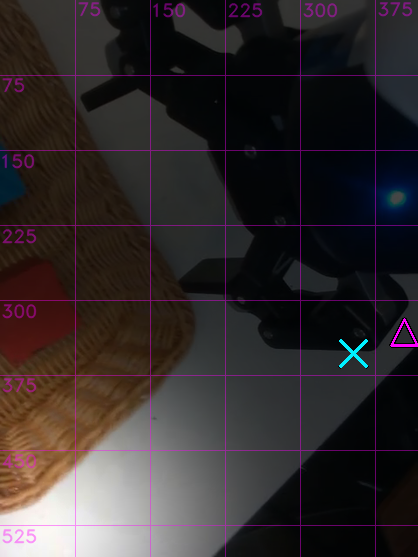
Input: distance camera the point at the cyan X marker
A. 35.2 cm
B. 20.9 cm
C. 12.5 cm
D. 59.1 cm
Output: D
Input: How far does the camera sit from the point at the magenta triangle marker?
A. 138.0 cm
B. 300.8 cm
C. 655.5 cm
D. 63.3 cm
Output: D
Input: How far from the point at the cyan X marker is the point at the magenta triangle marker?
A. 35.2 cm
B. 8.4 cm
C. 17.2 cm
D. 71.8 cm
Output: B
